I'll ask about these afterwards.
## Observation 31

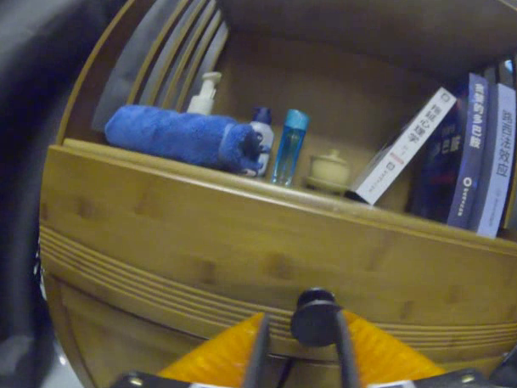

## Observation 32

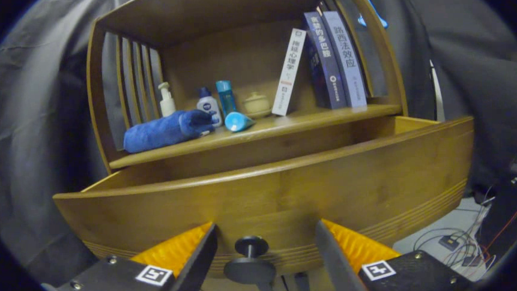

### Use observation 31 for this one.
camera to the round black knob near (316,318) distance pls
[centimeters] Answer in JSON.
{"result_cm": 13.9}

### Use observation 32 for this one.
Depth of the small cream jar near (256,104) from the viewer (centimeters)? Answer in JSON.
{"result_cm": 54.2}

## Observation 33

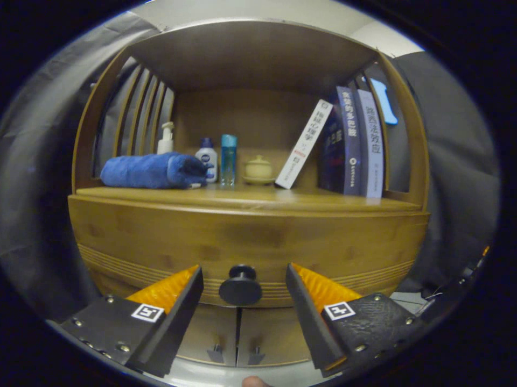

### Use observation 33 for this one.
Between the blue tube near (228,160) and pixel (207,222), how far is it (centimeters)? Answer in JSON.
{"result_cm": 32.6}

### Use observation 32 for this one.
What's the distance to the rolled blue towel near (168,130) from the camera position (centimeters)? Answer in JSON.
{"result_cm": 34.2}

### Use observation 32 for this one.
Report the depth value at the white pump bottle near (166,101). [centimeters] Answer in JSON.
{"result_cm": 51.7}

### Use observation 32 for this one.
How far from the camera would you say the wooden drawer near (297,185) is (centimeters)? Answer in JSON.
{"result_cm": 14.1}

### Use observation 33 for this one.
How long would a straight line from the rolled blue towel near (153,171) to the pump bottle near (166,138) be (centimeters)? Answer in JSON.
{"result_cm": 23.9}

